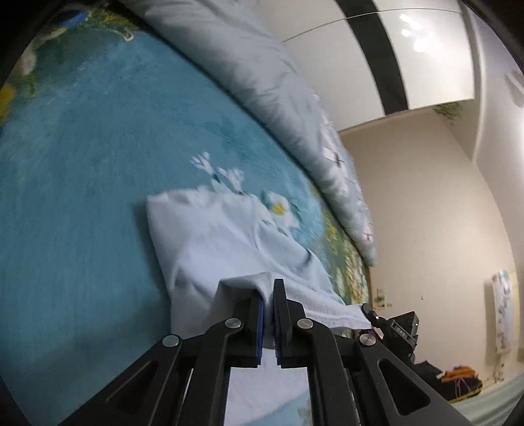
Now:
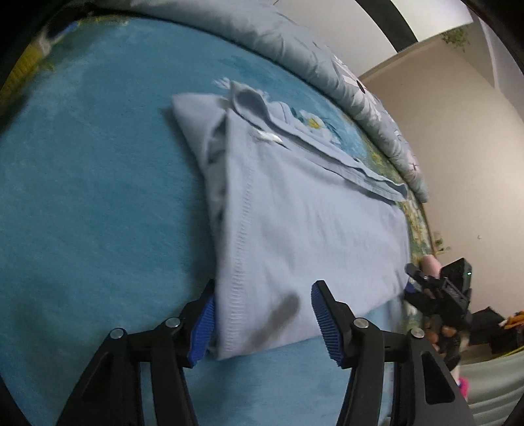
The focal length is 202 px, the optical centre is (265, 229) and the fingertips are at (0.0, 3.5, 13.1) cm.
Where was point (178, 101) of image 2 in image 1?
[153, 207]
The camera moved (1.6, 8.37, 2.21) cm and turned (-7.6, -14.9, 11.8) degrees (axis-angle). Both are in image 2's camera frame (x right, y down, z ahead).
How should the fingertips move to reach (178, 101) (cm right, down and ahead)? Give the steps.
Same point in image 1: (153, 207)
Lens distortion: too large to triangulate
Depth ≈ 13.2 cm
Right of the camera ≈ -7.3 cm
Down from the camera ≈ -10.7 cm
Offset = (right, down, depth) − fingertips = (-7.3, -10.7, 13.2) − (0.0, 3.5, 13.1) = (-7.3, -14.2, 0.1) cm
Between the fingers? no
